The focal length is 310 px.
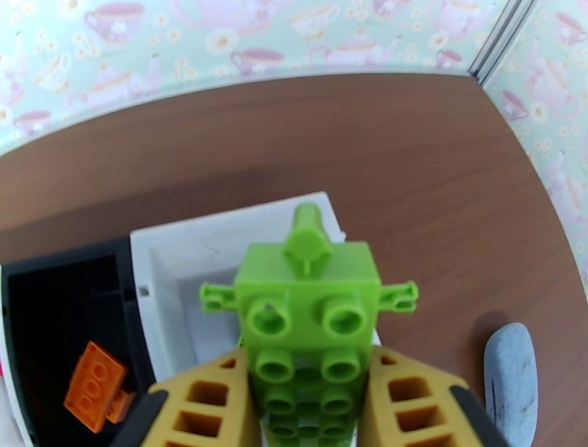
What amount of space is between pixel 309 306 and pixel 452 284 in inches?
9.42

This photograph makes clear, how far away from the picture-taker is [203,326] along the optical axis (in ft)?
0.685

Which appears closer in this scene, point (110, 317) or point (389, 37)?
point (110, 317)

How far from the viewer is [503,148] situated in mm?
349

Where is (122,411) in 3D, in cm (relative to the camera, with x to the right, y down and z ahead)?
(-12.9, 14.2, 15.4)

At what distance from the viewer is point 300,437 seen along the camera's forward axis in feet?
0.264

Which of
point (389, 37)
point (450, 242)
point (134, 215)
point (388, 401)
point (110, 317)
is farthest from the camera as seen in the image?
point (389, 37)

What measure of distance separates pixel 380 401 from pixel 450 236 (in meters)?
0.251

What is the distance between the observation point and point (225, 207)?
25.6 cm

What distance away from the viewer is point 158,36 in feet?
0.845

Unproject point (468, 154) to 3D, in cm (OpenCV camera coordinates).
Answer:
(20.4, -7.2, 32.9)

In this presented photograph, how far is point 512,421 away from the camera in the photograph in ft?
0.537

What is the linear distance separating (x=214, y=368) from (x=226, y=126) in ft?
0.851

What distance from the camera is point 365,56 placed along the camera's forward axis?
1.246 feet

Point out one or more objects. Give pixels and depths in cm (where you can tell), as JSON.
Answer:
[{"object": "white bin", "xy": [184, 250], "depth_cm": 17.4}, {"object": "black bin", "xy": [44, 309]}, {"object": "green lego", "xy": [309, 290], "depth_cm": 6.3}, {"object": "orange brick", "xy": [91, 386], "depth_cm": 14.2}]

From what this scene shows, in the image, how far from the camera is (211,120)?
29.3 centimetres

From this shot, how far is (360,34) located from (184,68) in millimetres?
223

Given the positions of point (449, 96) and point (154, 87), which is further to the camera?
point (449, 96)
